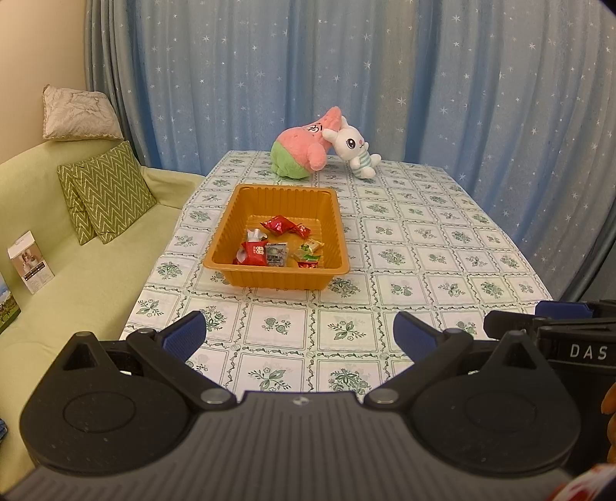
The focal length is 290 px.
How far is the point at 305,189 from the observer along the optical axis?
2.006 ft

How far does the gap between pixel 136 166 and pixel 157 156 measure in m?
0.187

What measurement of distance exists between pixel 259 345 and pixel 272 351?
20 millimetres

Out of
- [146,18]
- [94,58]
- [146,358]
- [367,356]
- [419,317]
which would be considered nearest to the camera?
[146,358]

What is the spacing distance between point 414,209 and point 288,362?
0.513 meters

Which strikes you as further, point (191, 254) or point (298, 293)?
point (191, 254)

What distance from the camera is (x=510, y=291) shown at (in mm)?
460

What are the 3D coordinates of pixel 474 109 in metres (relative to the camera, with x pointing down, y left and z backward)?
(-0.507, -0.655, -0.853)

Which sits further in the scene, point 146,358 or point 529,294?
point 529,294

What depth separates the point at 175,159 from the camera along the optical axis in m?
1.373

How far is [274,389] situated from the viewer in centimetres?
32.2

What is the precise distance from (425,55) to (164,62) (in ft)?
3.739

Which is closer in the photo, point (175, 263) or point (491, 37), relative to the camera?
point (175, 263)

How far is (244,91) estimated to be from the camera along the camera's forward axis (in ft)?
3.394

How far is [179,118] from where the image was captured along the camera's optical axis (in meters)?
1.217

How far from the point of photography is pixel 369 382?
0.332 metres

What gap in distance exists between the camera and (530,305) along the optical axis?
16.75 inches

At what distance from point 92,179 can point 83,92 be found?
1.820ft

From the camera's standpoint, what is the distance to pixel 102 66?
1.058m

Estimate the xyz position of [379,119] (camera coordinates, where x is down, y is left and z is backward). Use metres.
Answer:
(-0.446, -0.283, -0.940)

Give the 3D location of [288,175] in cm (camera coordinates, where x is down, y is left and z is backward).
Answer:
(-18.6, 3.3, -76.5)

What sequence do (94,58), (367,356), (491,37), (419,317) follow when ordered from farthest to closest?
1. (94,58)
2. (491,37)
3. (419,317)
4. (367,356)

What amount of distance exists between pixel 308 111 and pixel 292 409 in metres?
1.159
